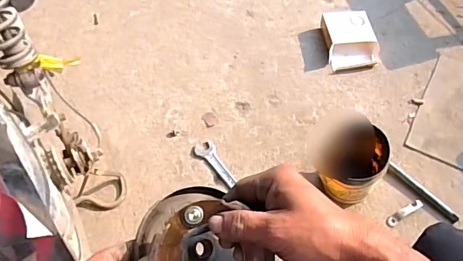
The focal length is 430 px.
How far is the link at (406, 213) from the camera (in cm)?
80.4
